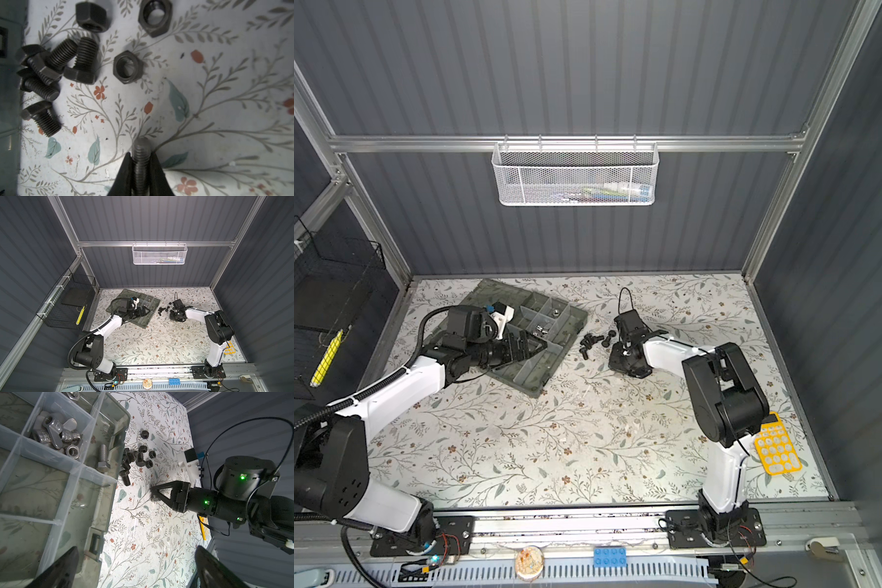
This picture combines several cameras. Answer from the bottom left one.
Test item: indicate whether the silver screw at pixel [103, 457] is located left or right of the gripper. Left
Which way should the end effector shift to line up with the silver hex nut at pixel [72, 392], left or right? Left
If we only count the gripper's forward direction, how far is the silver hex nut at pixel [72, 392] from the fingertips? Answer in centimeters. 19.5 cm
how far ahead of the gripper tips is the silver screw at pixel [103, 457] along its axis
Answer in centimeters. 16.4 cm
